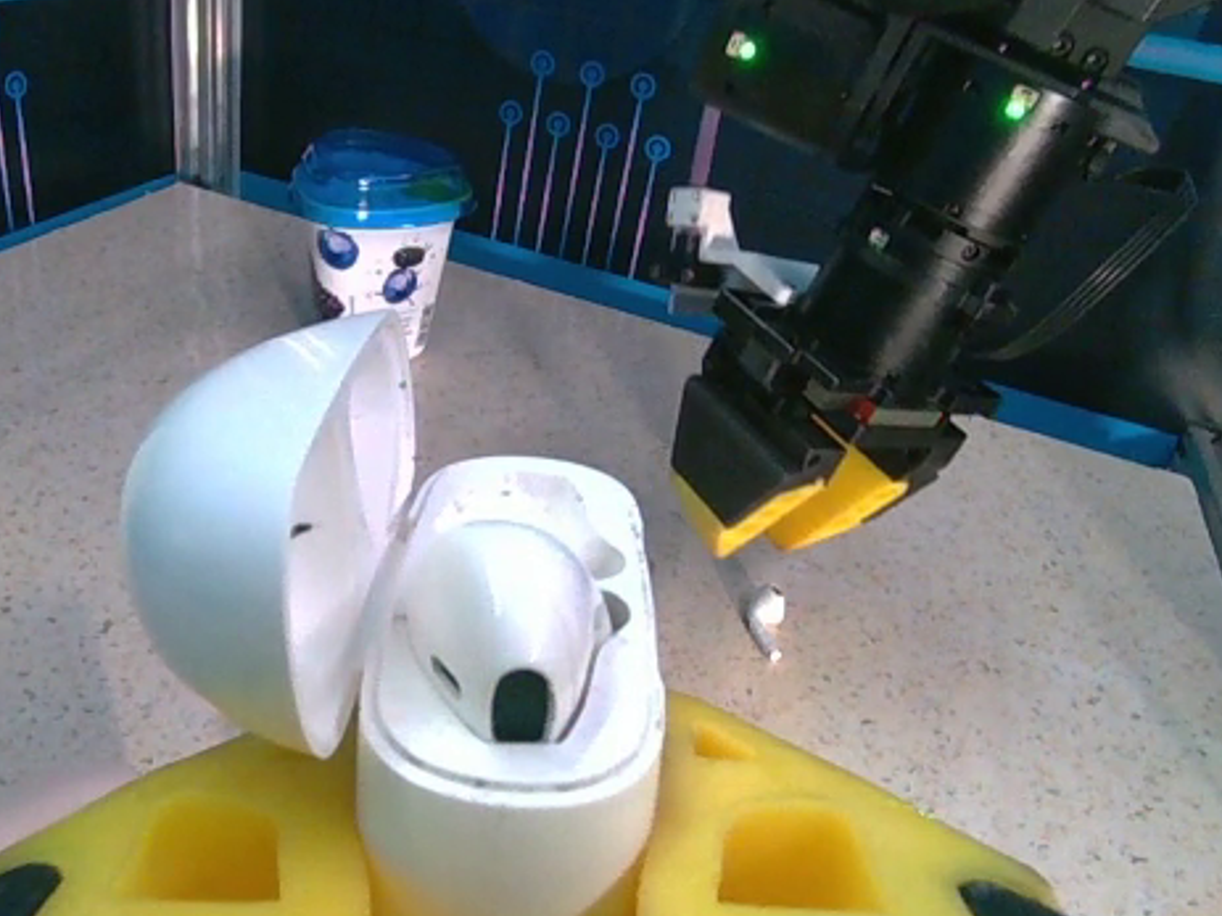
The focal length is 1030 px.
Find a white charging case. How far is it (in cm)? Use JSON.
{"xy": [505, 817], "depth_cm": 6.1}
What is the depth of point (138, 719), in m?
0.346
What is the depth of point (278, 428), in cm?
7.2
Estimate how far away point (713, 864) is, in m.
0.066
